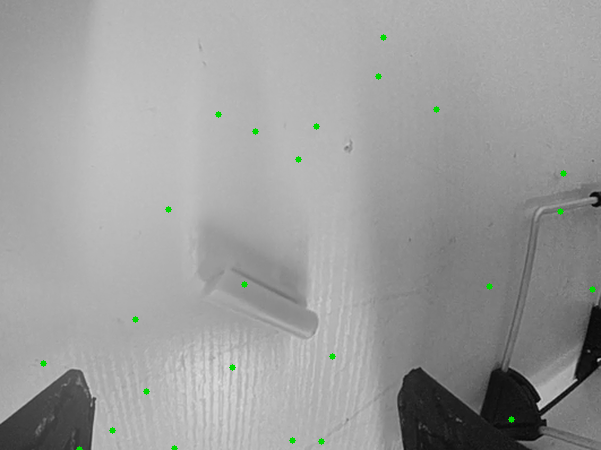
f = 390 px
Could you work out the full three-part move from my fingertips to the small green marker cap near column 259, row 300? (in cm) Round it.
right: 0 cm, up: 0 cm, forward: 3 cm
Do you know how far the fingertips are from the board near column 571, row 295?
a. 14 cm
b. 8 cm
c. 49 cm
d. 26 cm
d
